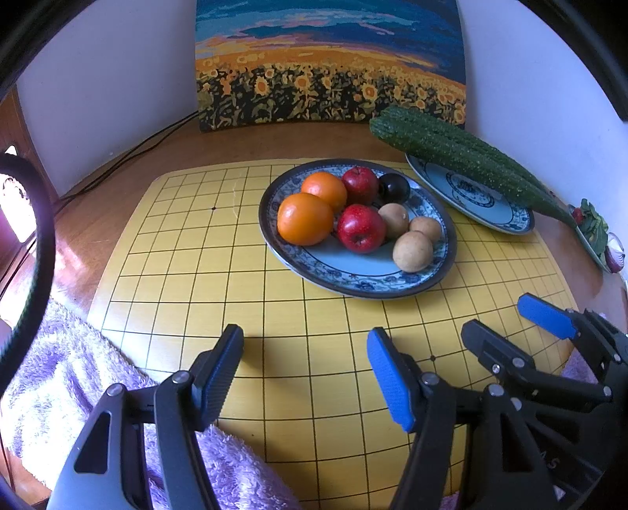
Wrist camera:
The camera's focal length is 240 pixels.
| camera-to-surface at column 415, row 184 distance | 193 mm |
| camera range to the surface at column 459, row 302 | 138 mm |
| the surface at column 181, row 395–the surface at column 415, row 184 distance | 224 mm |
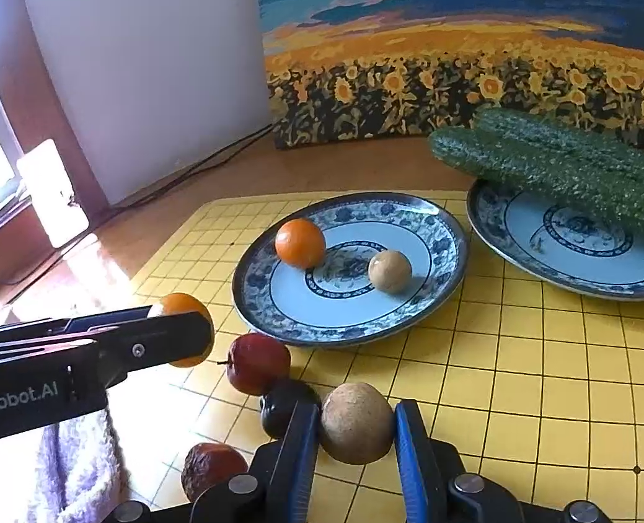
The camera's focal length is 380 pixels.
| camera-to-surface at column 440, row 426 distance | 147 mm |
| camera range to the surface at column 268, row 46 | 446 mm |
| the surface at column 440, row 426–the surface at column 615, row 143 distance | 227 mm |
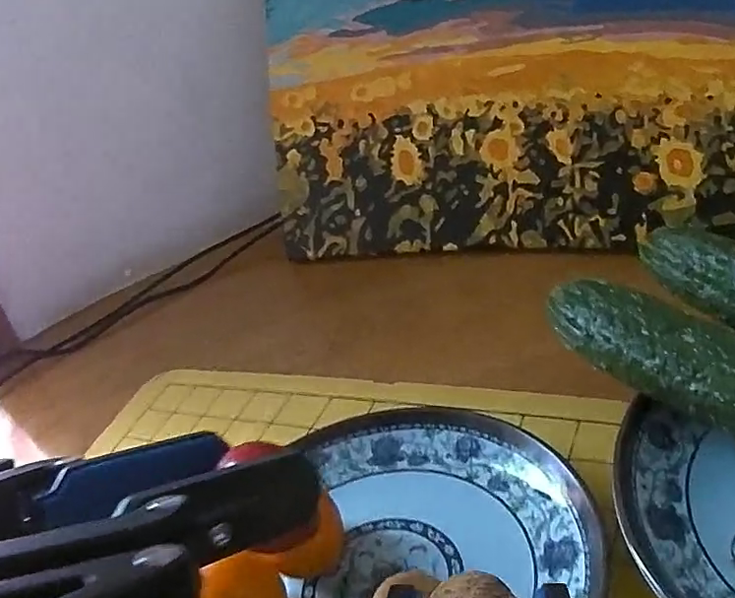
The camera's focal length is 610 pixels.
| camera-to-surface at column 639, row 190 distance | 336 mm |
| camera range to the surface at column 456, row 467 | 219 mm |
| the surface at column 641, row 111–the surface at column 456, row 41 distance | 123 mm |
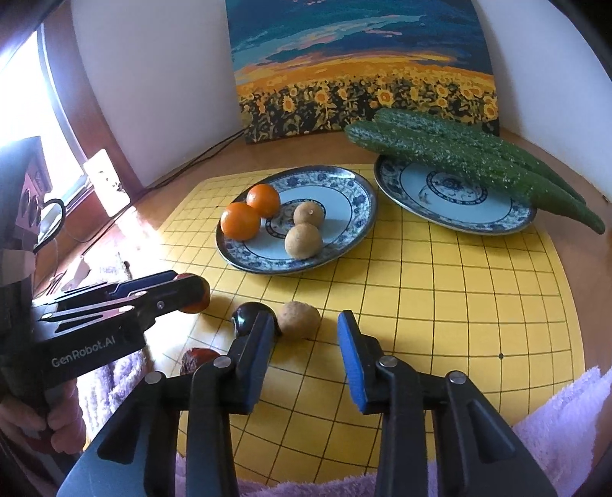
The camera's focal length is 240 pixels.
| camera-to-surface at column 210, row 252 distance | 217 mm |
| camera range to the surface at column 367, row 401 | 62 mm |
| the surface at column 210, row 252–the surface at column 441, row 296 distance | 202 mm |
